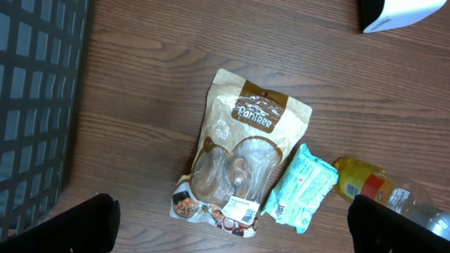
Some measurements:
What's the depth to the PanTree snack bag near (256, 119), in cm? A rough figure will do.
around 33 cm
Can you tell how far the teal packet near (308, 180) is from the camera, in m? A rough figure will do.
around 0.34 m
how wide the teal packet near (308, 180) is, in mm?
around 71 mm
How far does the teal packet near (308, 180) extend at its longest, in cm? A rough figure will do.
around 12 cm
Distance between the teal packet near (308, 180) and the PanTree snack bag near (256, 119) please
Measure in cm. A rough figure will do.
around 12 cm
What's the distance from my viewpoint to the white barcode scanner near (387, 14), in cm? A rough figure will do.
around 29 cm
